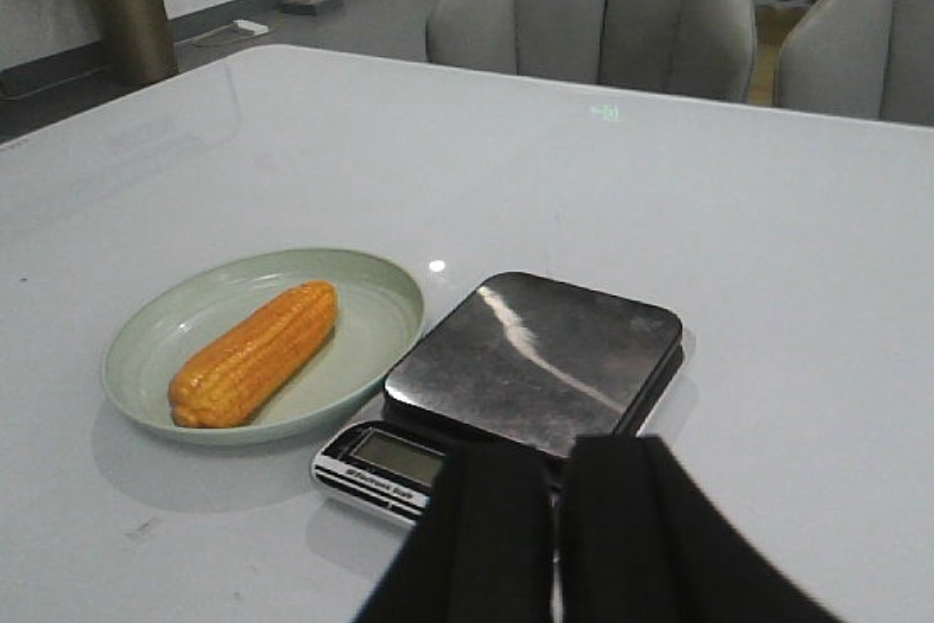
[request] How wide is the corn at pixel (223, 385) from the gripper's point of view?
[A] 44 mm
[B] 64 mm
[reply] A
